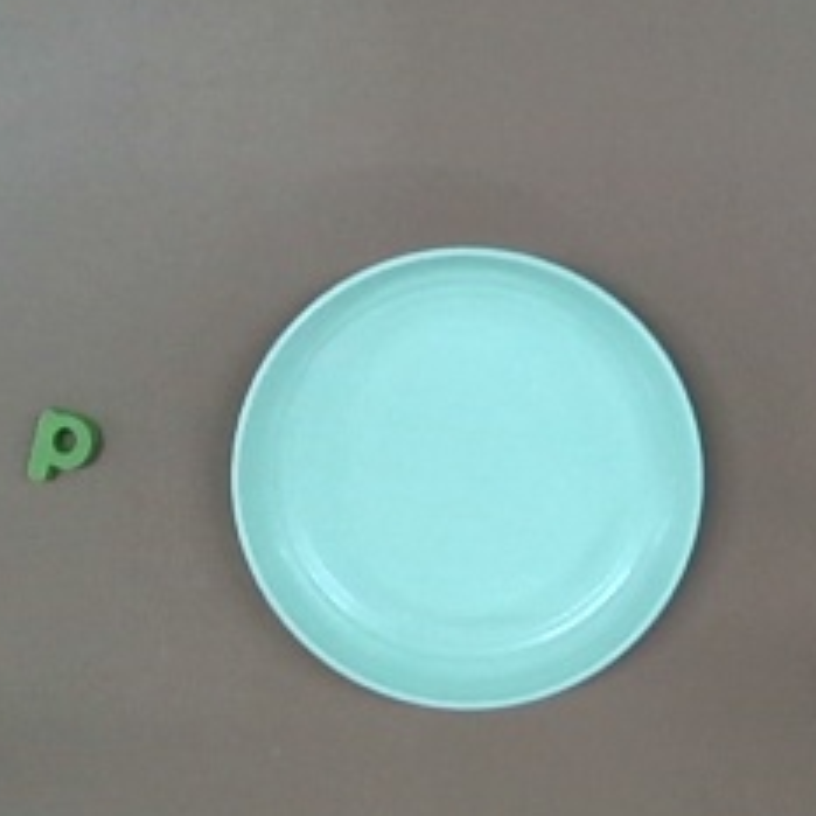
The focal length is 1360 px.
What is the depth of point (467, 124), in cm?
57.3
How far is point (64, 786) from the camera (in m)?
0.617
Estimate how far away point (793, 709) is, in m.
0.617
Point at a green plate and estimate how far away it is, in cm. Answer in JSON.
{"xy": [471, 439], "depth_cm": 59.1}
